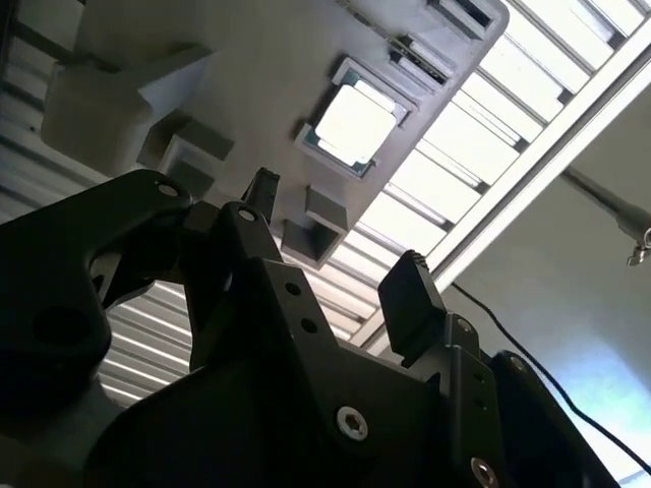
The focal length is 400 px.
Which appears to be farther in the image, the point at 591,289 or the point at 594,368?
the point at 594,368

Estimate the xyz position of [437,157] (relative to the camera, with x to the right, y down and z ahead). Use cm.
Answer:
(8.3, -6.3, 29.4)

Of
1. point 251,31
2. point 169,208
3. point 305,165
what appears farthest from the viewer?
point 305,165

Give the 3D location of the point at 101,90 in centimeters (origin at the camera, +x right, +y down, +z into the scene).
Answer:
(-7.3, -5.0, 13.0)

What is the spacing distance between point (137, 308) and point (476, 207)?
30.5cm

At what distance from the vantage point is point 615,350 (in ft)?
5.328

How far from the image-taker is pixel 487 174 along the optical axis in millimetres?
301

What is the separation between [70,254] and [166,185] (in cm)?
4.0

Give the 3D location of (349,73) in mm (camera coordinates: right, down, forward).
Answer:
(15, -104, 246)

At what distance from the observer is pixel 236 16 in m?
0.238

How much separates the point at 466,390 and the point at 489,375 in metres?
0.014

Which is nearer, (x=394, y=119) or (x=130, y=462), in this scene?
(x=130, y=462)

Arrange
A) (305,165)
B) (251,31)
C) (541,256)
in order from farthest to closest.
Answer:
(541,256) → (305,165) → (251,31)

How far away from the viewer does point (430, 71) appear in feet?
0.767

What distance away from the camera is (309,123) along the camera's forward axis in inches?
10.45

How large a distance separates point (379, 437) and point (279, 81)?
24.0 centimetres

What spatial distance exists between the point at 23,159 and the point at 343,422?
32.8 cm

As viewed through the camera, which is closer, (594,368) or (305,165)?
(305,165)

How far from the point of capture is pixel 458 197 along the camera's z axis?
1.018 feet

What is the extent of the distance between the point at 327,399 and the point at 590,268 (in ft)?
5.367

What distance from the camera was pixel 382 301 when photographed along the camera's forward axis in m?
0.150

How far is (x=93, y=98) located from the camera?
0.425 ft

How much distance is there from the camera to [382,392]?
0.266 feet
